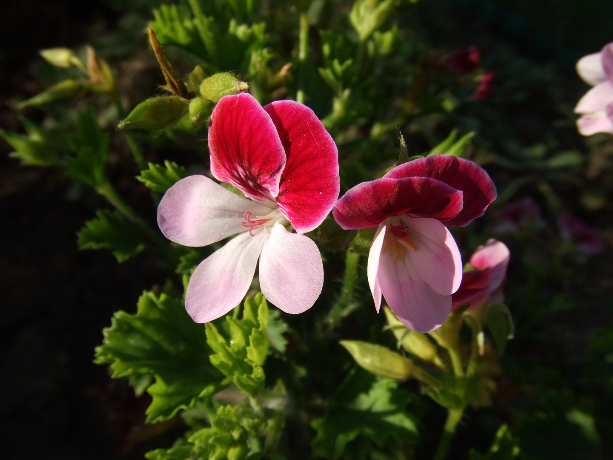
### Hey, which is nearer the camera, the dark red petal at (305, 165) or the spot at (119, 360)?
dark red petal at (305, 165)

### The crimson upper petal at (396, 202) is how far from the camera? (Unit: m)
0.132

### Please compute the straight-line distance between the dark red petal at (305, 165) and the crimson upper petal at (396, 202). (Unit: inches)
0.7

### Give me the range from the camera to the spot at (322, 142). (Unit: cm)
13.1

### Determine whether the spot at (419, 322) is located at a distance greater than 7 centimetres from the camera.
yes

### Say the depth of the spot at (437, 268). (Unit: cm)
14.0

